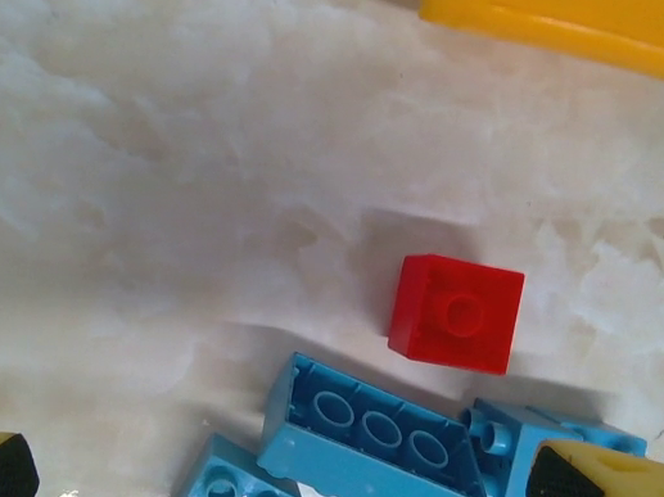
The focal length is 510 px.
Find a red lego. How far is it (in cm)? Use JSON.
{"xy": [457, 312], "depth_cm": 15.2}
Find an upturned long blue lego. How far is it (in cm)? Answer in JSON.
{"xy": [373, 447], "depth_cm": 14.6}
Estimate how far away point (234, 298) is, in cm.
16.7
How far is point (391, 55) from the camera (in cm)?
17.0
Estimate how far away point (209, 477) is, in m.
0.149
